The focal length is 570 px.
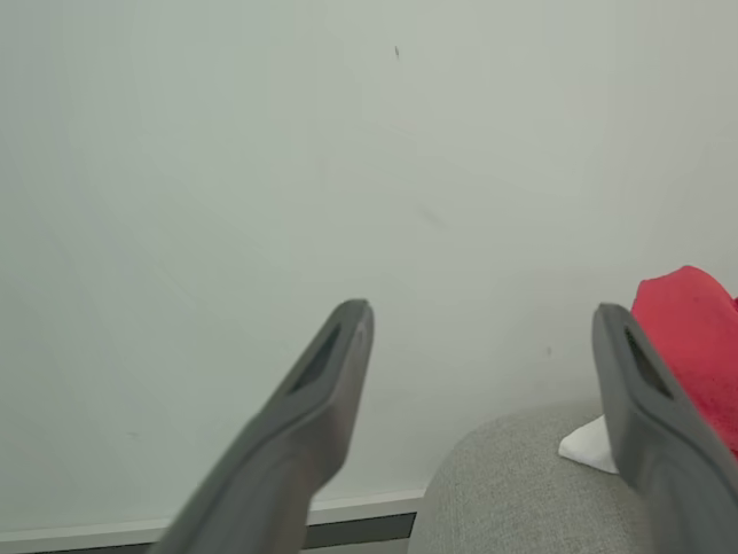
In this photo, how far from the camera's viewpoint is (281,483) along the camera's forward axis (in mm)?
75

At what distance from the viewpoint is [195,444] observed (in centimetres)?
71.8

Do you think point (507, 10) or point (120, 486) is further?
point (120, 486)

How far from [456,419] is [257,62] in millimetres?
455

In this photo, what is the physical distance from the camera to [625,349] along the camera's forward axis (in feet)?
0.297

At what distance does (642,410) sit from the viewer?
0.258ft

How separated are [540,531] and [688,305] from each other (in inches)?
5.92

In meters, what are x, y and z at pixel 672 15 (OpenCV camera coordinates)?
(0.296, -0.262, 0.508)

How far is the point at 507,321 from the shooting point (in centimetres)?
64.1

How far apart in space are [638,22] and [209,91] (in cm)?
42.3

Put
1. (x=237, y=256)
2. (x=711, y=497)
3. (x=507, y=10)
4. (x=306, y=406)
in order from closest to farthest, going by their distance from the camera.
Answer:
(x=711, y=497) < (x=306, y=406) < (x=507, y=10) < (x=237, y=256)

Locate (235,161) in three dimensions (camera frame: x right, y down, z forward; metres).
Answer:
(-0.131, -0.115, 0.595)

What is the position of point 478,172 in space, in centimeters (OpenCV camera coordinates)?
(11.2, -11.1, 58.2)

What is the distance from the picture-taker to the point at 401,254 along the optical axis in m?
0.619

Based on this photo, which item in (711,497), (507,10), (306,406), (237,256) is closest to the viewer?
(711,497)

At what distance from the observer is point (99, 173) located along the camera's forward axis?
607mm

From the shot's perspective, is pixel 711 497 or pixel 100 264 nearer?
pixel 711 497

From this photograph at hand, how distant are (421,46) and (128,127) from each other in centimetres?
29.0

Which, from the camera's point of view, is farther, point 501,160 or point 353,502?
point 353,502

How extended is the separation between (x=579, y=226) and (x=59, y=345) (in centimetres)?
58.1

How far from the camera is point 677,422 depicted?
75mm

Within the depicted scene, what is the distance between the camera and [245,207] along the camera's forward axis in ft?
2.004

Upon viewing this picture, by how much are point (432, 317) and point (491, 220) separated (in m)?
0.131
